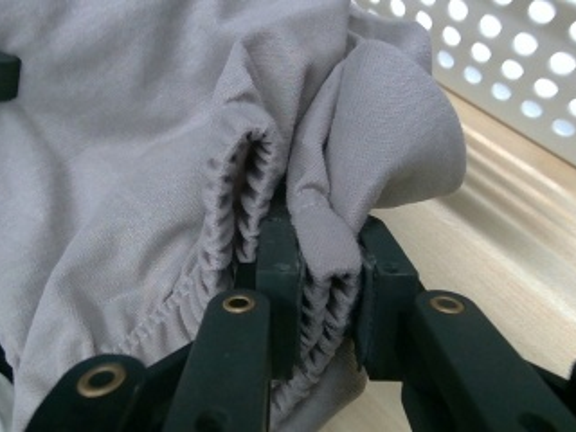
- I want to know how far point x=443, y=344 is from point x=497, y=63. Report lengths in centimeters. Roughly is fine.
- 15 cm
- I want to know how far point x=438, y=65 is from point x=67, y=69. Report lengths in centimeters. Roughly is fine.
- 17 cm
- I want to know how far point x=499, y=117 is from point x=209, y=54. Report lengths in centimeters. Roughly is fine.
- 14 cm
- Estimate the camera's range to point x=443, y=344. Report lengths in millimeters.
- 62 mm
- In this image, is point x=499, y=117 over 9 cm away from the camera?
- yes
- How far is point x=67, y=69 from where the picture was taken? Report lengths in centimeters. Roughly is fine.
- 14 cm
